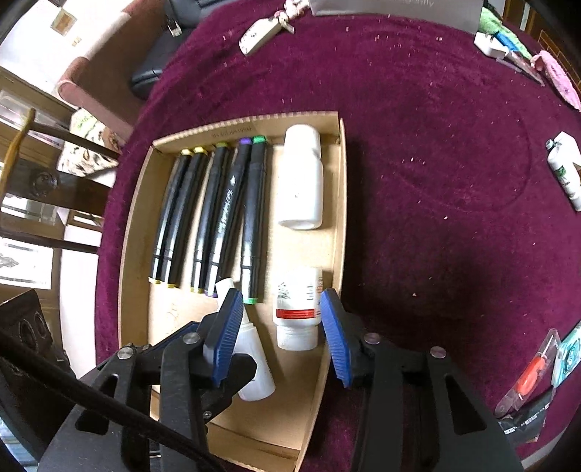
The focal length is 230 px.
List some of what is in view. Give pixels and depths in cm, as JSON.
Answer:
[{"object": "red-banded pill bottle", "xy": [297, 308], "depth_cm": 14.7}, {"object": "maroon desk", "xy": [421, 181], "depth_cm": 17.0}]

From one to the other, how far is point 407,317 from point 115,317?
335 mm

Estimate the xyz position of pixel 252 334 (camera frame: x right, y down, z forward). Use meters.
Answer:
(-0.028, 0.074, 0.161)

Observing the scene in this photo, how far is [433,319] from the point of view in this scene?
0.15 meters

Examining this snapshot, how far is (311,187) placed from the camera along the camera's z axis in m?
0.16

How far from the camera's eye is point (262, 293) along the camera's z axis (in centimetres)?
18.3

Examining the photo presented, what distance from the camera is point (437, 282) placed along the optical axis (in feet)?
0.50

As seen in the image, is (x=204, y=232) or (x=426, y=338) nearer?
(x=426, y=338)

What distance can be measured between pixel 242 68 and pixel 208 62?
79mm

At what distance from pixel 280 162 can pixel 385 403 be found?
0.632 ft

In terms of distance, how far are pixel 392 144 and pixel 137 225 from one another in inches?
10.60

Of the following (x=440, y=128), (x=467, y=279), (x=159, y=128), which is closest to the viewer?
(x=467, y=279)

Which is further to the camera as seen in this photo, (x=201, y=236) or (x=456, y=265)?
(x=201, y=236)

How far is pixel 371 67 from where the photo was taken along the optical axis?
200mm

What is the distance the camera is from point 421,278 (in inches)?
6.19

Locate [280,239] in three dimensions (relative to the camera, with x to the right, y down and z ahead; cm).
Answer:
(-0.8, 0.3, 18.8)

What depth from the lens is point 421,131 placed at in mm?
176

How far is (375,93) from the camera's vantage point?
194 mm
